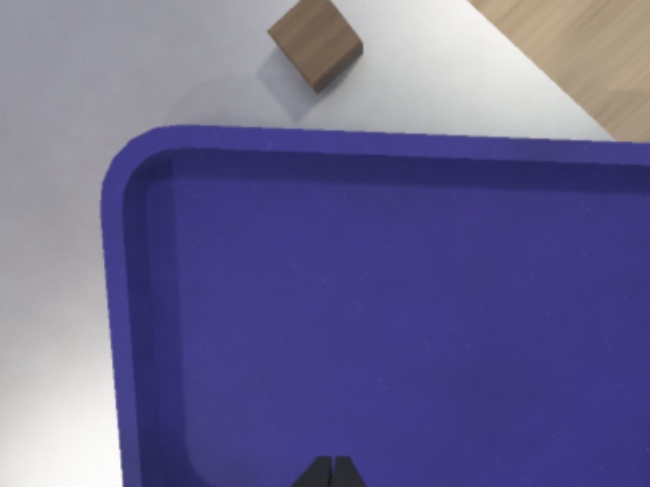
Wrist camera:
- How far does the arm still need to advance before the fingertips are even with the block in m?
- Approximately 0.091 metres.
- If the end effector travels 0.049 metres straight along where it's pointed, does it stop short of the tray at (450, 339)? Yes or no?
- Yes
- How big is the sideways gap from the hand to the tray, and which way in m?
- Should be 0.040 metres right.
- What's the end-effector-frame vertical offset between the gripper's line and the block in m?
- Looks like 0.111 metres up.
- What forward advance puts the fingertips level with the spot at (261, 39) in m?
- It's 0.113 metres.
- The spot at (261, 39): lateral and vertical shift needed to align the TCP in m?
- 0.034 metres left and 0.116 metres up.
